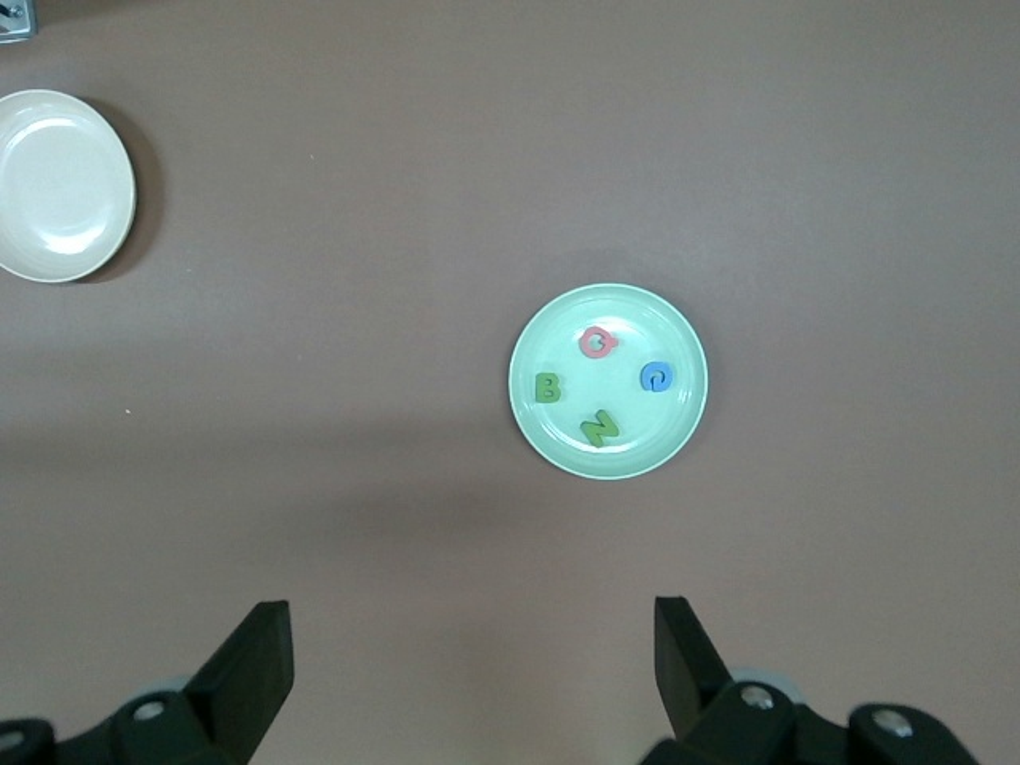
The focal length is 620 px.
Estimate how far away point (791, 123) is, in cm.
59.9
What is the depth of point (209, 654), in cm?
71.7
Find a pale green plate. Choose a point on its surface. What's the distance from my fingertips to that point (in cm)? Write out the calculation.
Where the fingertips would meet: pixel (472, 609), depth ≈ 16.4 cm
Pale green plate: pixel (608, 362), depth ≈ 63.7 cm
Forward = object depth - fingertip depth = 63.7 - 16.4 = 47.3 cm
Right of the fingertips ≈ 10.8 cm
Down from the fingertips ≈ -8.3 cm
Total distance = sqrt(forward^2 + right^2 + down^2) = sqrt(47.3^2 + 10.8^2 + (-8.3)^2) = 49.2 cm
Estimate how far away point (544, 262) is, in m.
0.636
